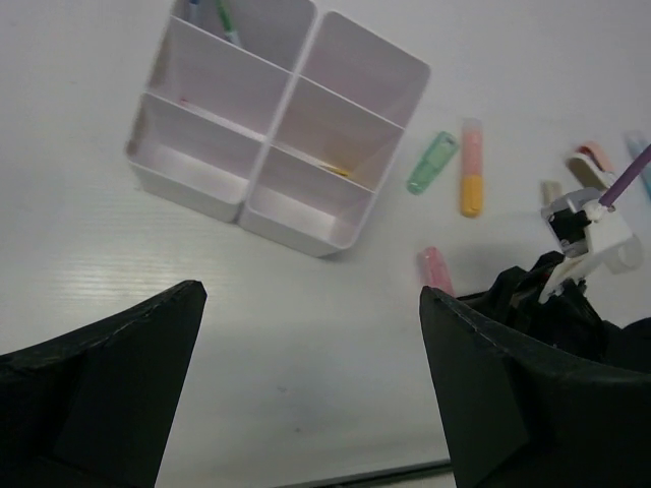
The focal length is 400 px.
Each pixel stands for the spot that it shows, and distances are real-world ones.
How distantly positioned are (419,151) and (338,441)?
0.314 metres

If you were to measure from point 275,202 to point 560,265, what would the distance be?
0.247 metres

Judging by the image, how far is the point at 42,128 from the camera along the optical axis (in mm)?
341

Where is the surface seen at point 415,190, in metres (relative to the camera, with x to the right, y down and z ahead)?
(0.098, -0.062, 0.435)

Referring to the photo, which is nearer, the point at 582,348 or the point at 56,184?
the point at 582,348

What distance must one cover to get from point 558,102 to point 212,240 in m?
0.480

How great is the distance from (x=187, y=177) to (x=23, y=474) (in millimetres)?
325

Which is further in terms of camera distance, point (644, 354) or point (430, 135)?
point (430, 135)

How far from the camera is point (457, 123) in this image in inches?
18.54

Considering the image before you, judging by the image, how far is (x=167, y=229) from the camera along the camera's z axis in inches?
14.10

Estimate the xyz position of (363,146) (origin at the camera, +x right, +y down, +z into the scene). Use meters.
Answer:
(0.034, -0.090, 0.356)

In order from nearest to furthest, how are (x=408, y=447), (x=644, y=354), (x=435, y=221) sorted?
(x=644, y=354)
(x=408, y=447)
(x=435, y=221)

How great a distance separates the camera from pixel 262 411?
35.8 centimetres

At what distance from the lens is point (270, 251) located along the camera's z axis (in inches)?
15.04

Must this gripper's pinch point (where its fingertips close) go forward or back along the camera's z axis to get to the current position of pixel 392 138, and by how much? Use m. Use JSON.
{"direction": "forward", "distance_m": 0.179}

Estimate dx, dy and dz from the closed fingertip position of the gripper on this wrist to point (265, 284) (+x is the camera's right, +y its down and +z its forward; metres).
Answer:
(-0.050, 0.018, 0.227)

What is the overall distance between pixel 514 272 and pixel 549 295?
29mm

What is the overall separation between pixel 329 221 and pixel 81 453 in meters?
0.333

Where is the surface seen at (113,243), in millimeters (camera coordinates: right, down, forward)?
(-184, -4, 344)

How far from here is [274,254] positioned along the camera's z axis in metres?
0.383

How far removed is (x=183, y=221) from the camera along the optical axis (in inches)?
14.31

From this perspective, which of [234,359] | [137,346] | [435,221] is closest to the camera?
[137,346]

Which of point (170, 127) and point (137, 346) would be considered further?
point (170, 127)

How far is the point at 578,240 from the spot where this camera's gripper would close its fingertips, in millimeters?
214

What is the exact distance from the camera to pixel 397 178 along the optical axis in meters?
0.435

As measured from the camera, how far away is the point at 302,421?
36.6cm

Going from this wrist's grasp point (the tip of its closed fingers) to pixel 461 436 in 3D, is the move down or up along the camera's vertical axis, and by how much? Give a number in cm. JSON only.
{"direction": "down", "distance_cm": 3.3}
